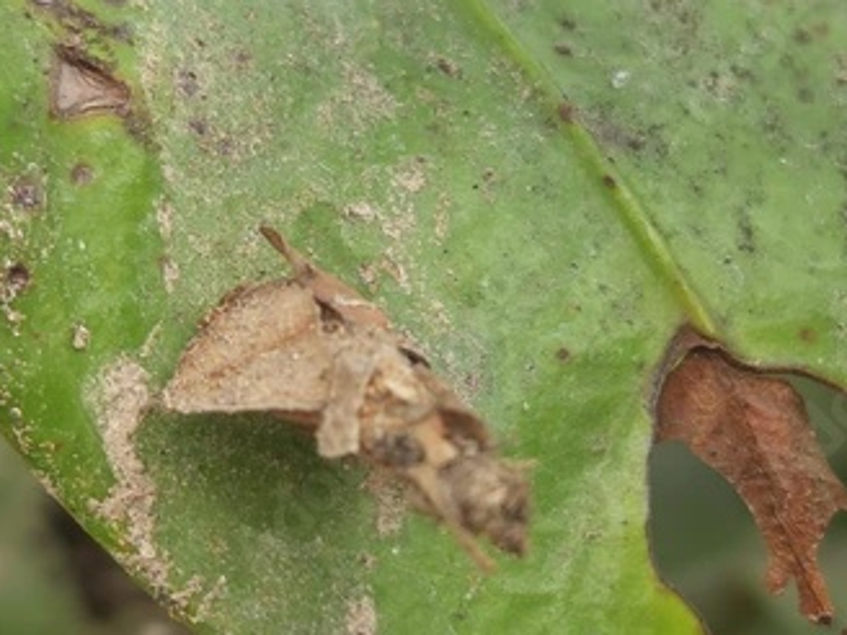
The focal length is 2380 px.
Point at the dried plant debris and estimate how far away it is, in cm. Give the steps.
Location: (355, 396)
Edges: (215, 308), (528, 514)
Apparent span = sqrt((528 - 215)**2 + (514 - 308)**2) = 375 px
Actual span ~ 2.3 cm
Distance from the camera = focal length * actual span / apparent span = 2380 * 2.3 / 375 = 14.6 cm
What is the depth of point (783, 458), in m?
0.17
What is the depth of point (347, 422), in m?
0.14
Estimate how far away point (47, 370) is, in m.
0.15
